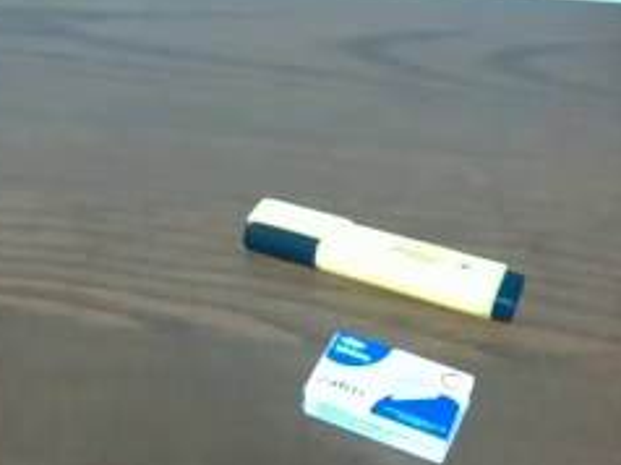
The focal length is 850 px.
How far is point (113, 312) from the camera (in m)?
0.333
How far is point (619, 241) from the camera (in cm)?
38.1
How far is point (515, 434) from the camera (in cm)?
29.7
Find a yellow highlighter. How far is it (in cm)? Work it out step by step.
Position in the image: (293, 233)
Edge pixels: (250, 220), (518, 298)
Size in pixels = sqrt((518 - 250)^2 + (298 - 220)^2) = 279 px
Real size ≈ 11.4 cm
Distance from the camera = focal length * real size / size in pixels = 850 * 11.4 / 279 = 34.7 cm
